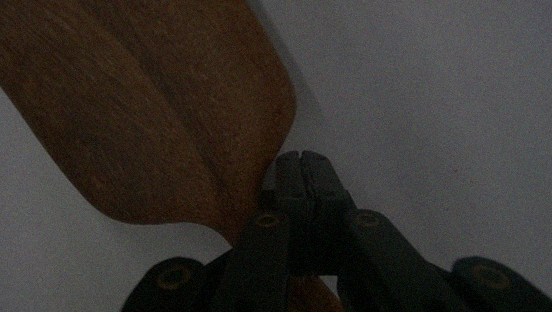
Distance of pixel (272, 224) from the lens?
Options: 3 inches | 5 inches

3 inches

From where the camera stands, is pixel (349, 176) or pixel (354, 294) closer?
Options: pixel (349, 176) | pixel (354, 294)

pixel (354, 294)

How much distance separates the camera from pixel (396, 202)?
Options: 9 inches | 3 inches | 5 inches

5 inches

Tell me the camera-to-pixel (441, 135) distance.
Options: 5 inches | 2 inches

5 inches

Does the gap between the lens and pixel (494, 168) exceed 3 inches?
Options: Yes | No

Yes

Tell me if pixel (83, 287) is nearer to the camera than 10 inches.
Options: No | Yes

Yes

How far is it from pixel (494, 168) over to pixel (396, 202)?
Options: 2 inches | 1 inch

2 inches

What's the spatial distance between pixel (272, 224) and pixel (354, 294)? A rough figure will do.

1 inch

